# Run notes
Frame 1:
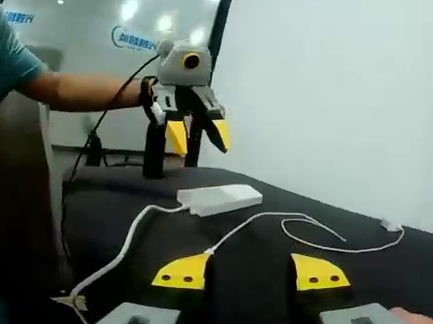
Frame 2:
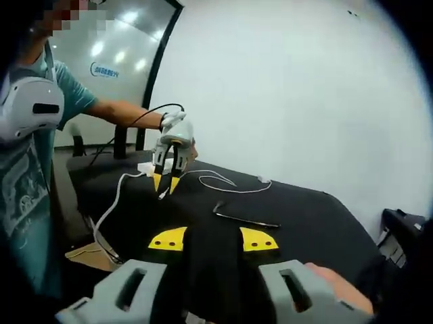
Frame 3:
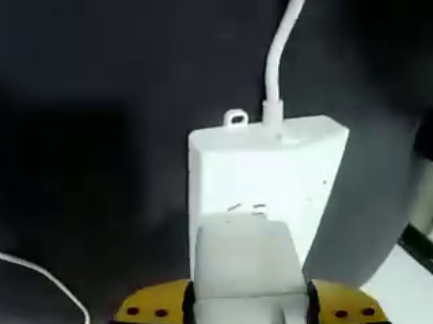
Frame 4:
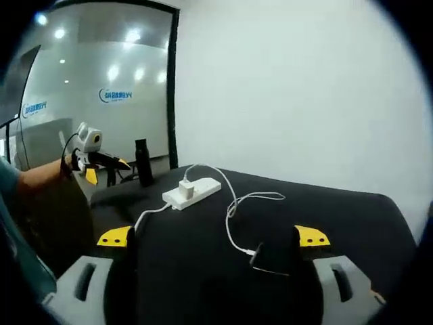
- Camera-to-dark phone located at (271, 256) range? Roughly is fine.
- 215 mm
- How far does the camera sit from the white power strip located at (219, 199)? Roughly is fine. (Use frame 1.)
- 489 mm
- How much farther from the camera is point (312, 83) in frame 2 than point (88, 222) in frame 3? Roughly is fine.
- 399 mm
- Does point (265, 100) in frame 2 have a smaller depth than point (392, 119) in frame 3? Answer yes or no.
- No
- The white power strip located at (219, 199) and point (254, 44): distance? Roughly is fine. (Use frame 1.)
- 769 mm
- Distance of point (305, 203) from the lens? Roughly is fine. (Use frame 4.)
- 387 mm
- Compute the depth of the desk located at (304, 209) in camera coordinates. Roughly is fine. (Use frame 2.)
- 394 mm
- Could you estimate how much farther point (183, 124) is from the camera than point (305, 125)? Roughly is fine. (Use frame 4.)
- 489 mm
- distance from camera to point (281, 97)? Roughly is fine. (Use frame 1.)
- 794 mm
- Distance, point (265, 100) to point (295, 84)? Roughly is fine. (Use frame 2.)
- 205 mm
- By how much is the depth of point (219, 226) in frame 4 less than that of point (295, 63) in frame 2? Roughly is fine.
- 244 mm
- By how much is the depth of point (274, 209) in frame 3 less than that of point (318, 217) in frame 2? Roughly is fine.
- 175 mm
